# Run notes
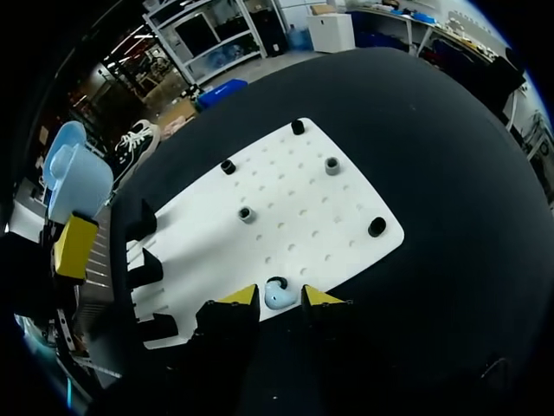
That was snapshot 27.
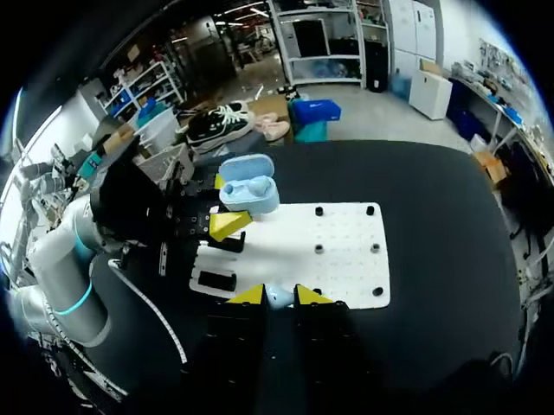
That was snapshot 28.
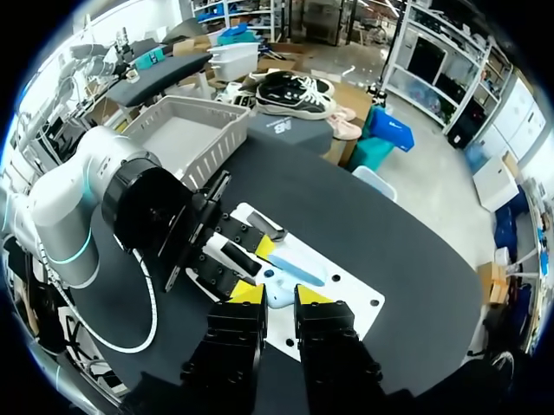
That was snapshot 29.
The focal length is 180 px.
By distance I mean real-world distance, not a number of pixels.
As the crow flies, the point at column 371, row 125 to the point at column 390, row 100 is 1717 mm.
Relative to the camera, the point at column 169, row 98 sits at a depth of 413 mm.
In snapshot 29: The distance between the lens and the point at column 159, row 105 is 410 mm.
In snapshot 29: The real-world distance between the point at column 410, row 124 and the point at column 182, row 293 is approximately 2635 mm.
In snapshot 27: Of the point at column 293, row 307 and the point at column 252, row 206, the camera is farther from the point at column 252, row 206.
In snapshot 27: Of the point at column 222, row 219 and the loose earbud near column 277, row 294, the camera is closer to the loose earbud near column 277, row 294.
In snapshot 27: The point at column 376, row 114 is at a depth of 165 mm.
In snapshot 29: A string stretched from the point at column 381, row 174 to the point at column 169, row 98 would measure 1468 mm.
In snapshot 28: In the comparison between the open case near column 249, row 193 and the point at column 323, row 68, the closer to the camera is the open case near column 249, row 193.
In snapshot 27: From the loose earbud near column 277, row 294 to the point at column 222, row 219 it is 88 mm.
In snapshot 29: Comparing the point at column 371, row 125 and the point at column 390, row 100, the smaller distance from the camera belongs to the point at column 371, row 125.
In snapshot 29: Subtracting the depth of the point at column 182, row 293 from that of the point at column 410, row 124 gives 1442 mm.
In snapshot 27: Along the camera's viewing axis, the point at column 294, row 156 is 163 mm out.
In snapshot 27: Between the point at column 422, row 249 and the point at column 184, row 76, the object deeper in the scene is the point at column 184, row 76.
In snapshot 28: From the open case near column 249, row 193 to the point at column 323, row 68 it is 3157 mm.
